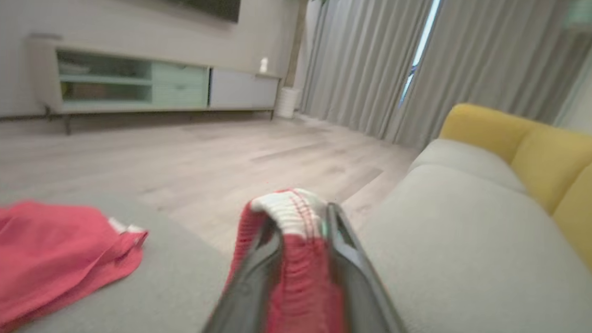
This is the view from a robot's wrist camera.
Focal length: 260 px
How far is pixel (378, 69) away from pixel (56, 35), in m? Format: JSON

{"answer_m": 3.02}

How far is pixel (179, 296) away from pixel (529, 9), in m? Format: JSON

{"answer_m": 3.62}

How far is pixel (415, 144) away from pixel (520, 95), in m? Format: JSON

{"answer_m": 1.10}

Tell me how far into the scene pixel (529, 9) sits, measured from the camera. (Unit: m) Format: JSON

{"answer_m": 2.45}

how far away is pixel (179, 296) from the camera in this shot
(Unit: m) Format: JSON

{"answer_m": 0.28}

